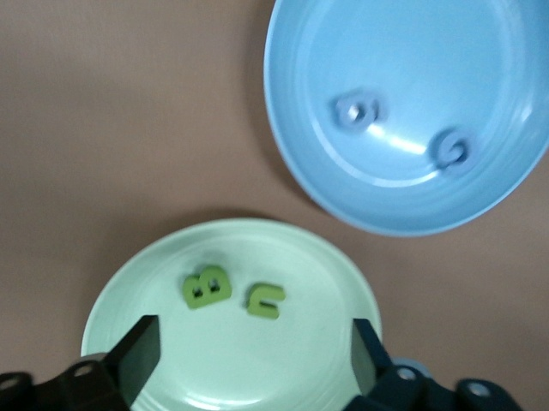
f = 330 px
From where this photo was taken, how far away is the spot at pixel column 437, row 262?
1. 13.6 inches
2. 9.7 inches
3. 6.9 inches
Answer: 2
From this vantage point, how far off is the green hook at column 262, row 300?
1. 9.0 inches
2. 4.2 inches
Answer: 1
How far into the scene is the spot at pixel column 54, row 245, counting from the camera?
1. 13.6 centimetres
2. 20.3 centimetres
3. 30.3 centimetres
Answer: 2
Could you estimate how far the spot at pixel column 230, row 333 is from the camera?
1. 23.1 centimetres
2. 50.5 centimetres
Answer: 1
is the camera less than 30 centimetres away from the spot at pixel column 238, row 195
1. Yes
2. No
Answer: 1
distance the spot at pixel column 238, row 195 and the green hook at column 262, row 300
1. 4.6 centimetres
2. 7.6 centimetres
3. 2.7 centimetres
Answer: 2
